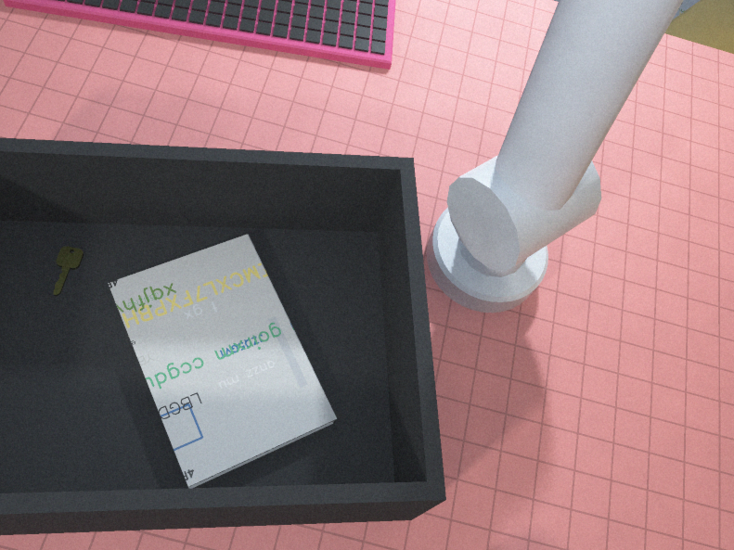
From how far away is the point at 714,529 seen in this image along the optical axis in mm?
677

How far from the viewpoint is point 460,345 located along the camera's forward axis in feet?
2.349

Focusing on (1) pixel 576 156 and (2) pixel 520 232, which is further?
(2) pixel 520 232

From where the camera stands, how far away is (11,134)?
0.737 meters

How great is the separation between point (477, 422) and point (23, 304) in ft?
1.423

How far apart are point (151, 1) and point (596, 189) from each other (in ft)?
1.757

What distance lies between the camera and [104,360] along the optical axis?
0.651m

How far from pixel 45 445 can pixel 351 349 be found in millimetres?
279

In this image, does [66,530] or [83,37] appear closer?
[66,530]

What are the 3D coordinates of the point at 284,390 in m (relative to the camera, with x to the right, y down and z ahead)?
(-0.074, 0.104, 0.649)

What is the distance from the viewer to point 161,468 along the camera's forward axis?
61.9 cm

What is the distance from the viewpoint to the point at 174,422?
62.2 cm

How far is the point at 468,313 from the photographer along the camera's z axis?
28.83 inches

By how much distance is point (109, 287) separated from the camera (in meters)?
0.664

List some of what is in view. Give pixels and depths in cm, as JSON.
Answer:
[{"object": "key", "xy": [67, 264], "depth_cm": 68.0}, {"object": "book", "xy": [220, 359], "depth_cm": 65.2}]

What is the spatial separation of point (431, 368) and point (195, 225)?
29.4cm

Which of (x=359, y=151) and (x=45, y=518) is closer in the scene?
(x=45, y=518)

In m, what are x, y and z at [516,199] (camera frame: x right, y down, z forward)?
(0.123, -0.062, 0.595)
